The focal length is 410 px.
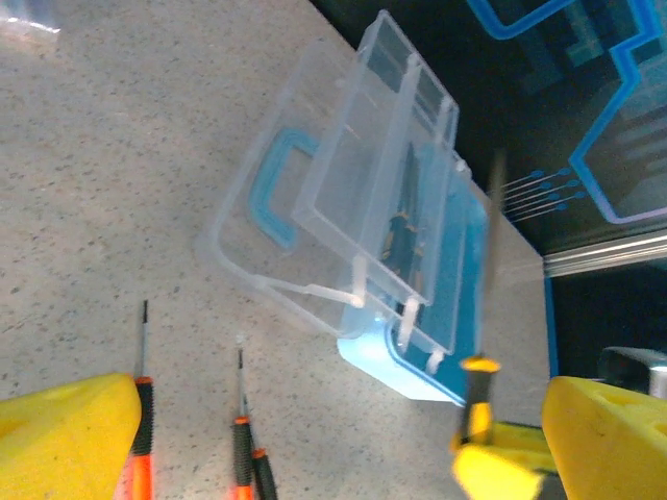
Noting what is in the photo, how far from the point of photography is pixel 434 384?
37.2cm

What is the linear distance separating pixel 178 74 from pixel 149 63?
2.4 cm

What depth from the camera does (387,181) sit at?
1.022 ft

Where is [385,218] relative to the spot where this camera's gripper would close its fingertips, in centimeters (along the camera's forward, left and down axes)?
(19.8, -3.6, -5.7)

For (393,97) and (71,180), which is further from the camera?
(393,97)

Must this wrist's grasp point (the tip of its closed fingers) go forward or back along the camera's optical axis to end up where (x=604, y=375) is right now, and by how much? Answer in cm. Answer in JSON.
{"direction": "forward", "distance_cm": 14.1}

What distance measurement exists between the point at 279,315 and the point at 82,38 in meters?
0.259

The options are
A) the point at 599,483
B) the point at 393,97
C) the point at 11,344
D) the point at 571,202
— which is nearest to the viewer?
the point at 599,483

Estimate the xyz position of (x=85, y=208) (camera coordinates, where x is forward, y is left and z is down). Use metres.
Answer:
(0.267, 0.164, -0.027)

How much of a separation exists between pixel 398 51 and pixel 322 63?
143 mm

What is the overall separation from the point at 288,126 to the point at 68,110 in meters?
0.201

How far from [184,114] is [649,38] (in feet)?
1.810

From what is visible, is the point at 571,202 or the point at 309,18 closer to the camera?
the point at 309,18

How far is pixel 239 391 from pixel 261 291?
0.272 feet

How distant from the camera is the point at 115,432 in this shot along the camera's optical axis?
0.085 m

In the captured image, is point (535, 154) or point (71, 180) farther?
point (535, 154)

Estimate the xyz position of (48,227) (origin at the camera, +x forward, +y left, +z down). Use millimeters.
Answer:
(250, 177, -14)

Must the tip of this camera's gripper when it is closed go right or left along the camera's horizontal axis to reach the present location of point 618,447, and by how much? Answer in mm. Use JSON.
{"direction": "right", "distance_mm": 48}

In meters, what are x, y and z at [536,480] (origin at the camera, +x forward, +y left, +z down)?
(0.184, -0.093, 0.106)

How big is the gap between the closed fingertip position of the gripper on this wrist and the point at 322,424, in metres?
0.294

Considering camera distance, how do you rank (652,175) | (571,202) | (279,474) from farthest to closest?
1. (571,202)
2. (652,175)
3. (279,474)

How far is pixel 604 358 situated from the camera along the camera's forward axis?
0.237 m

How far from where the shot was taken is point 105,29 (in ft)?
1.003

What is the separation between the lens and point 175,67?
34.1 centimetres

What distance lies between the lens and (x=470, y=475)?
0.658ft

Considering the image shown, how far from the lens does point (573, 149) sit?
25.70 inches

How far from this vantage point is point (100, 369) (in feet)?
0.823
